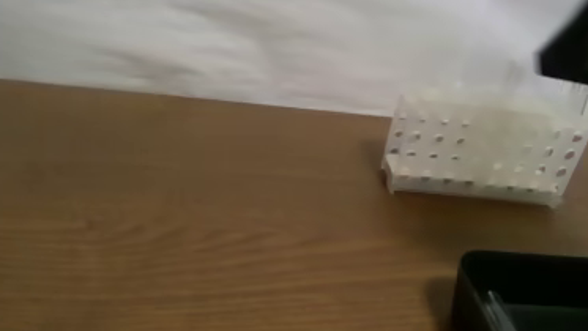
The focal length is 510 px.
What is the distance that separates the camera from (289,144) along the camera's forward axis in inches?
21.88

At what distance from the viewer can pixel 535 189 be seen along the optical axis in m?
0.501

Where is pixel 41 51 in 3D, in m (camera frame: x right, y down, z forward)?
(-0.292, -0.132, 0.593)

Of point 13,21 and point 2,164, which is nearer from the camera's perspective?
point 2,164

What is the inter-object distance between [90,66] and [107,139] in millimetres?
143

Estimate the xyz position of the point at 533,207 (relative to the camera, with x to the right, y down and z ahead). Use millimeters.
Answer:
(242, 42, 511)

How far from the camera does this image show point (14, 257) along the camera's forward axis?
35.2 cm

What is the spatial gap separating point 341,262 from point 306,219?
5.8 centimetres

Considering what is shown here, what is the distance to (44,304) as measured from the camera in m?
0.319

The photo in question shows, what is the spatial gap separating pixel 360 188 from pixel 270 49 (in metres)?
0.217

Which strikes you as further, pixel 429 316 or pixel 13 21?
pixel 13 21

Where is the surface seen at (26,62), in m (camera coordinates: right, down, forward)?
(-0.313, -0.120, 0.598)

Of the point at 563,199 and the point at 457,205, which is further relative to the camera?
the point at 563,199

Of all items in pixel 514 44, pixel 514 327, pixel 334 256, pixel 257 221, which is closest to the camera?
pixel 514 327

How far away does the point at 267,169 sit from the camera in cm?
50.2

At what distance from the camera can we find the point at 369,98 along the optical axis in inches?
25.54

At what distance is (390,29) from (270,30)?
5.57 inches

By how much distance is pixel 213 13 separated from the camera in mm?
584

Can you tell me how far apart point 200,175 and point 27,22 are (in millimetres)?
290

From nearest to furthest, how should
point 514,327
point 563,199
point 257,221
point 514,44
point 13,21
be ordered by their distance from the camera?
point 514,327
point 257,221
point 563,199
point 13,21
point 514,44

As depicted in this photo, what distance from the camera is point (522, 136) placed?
1.548ft

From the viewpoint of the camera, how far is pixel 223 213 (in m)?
0.429

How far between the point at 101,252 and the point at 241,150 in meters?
0.197
